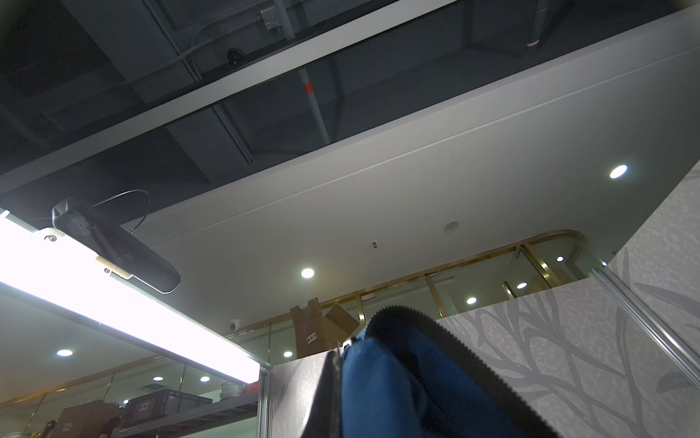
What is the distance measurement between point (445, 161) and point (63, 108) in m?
2.656

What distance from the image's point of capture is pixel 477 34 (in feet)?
6.861

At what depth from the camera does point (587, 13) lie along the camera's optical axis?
1.838 metres

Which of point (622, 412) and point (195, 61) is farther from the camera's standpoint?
point (195, 61)

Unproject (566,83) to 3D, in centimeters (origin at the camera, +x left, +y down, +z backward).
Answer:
(-136.1, -78.0, -149.0)

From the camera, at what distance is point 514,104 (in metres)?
1.527

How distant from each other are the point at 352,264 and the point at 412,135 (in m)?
1.278

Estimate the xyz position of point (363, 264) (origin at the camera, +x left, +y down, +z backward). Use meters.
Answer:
(-0.216, 0.397, -2.427)

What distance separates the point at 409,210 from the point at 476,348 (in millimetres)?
1407

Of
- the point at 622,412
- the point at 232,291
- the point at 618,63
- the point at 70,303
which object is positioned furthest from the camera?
the point at 232,291

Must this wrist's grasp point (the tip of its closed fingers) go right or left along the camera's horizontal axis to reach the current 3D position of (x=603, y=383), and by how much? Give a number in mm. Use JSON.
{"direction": "right", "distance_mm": 612}

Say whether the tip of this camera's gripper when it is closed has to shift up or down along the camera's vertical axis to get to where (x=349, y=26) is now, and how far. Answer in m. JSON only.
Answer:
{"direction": "up", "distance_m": 0.870}

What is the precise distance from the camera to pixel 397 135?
60.86 inches

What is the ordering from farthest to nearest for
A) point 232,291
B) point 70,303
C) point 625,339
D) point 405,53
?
point 232,291, point 405,53, point 625,339, point 70,303

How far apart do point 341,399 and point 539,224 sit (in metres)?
3.065

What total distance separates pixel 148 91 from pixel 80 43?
473mm

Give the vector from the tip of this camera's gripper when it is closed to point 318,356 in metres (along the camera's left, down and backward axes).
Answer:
(0.071, 0.355, -0.698)

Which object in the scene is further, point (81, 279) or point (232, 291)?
point (232, 291)

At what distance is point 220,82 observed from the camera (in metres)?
1.174

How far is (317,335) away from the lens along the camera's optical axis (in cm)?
198.1

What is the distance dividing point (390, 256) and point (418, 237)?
322mm

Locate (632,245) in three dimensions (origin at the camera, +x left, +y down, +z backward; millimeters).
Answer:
(-715, 55, -605)

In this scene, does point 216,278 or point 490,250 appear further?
point 490,250

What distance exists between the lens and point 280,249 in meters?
2.094

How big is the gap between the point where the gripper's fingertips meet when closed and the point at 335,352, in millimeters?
7

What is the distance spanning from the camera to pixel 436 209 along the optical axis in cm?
205.7

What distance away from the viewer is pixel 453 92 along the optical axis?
164.8cm
